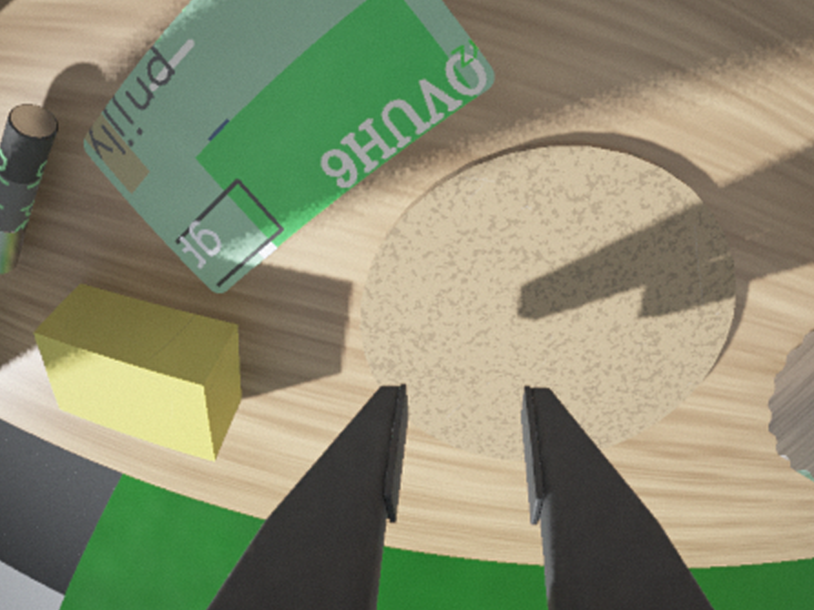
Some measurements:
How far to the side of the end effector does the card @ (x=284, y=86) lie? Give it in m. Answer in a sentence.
The lateral offset of the card @ (x=284, y=86) from the gripper fingertips is 0.036 m to the left.
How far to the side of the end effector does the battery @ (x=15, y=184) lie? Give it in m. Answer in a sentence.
The lateral offset of the battery @ (x=15, y=184) from the gripper fingertips is 0.110 m to the left.
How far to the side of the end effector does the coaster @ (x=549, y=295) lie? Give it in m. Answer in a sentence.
The lateral offset of the coaster @ (x=549, y=295) from the gripper fingertips is 0.019 m to the right.
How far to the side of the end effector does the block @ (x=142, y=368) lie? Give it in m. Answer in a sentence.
The lateral offset of the block @ (x=142, y=368) from the gripper fingertips is 0.076 m to the left.
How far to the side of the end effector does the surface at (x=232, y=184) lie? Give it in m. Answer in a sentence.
The lateral offset of the surface at (x=232, y=184) from the gripper fingertips is 0.052 m to the left.
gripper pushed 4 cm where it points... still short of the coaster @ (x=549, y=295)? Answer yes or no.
no
